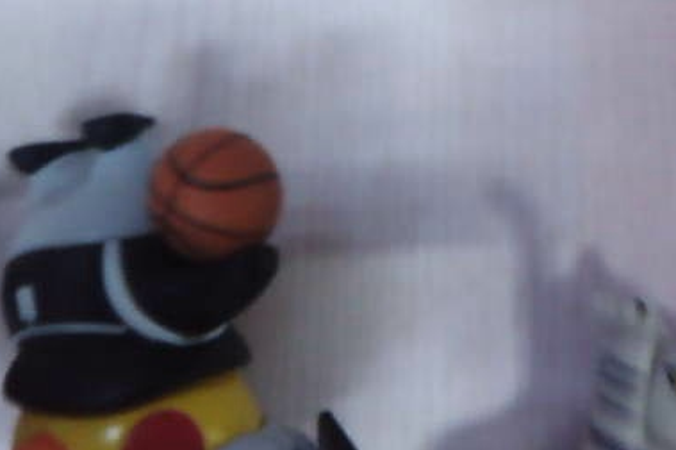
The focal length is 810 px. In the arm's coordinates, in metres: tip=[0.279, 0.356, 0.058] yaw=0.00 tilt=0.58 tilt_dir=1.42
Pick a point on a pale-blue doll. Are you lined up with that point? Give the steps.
Pale-blue doll: at (134, 345)
Going straight down, the gripper lands at: (153, 424)
Offset right in the picture ≈ -0.002 m
Offset up in the picture ≈ 0.011 m
Picture right, in the arm's axes = (cos(yaw), sin(yaw)) = (cos(0.00), sin(0.00)) = (1.000, 0.000)
Picture up, in the arm's axes = (-sin(yaw), cos(yaw)) = (0.000, 1.000)
Move = offset right × picture right + offset up × picture up = -0.002 × (1.000, 0.000) + 0.011 × (0.000, 1.000) = (-0.002, 0.011) m
New position = tip + move = (0.279, 0.356) + (-0.002, 0.011) = (0.277, 0.367) m
Length of the move = √((-0.002)² + 0.011²) = 0.011 m
Lined up (within 0.02 m)? 0.011 < 0.02, so yes
